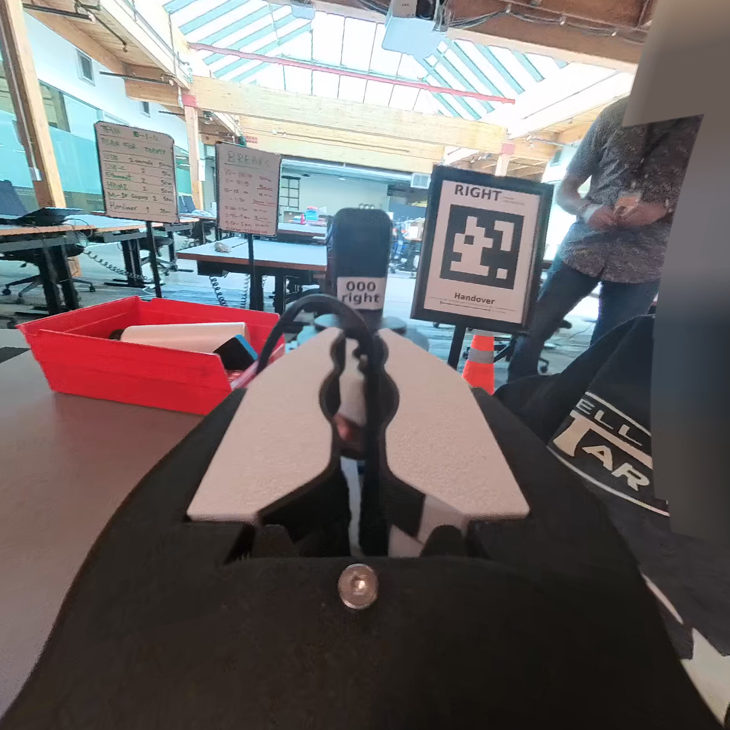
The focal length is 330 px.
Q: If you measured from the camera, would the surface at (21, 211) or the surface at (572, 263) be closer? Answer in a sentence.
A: In the comparison between the surface at (21, 211) and the surface at (572, 263), the closer to the camera is the surface at (572, 263).
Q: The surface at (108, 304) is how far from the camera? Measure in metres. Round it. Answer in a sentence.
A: The camera's distance to the surface at (108, 304) comes out to 0.6 m.
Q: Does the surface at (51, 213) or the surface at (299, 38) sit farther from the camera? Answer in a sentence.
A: From the camera's viewpoint, the farther of the surface at (51, 213) and the surface at (299, 38) is the surface at (299, 38).
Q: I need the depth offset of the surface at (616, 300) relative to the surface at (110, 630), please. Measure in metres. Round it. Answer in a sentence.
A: Along the optical axis, the surface at (616, 300) is offset behind the surface at (110, 630) by 1.4 m.
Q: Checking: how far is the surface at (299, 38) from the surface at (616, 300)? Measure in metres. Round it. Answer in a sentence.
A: Measured point to point, the surface at (299, 38) and the surface at (616, 300) are 5.9 m apart.
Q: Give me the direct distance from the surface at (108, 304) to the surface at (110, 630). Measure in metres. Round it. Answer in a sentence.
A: The distance separating the surface at (108, 304) and the surface at (110, 630) is roughly 0.7 m.
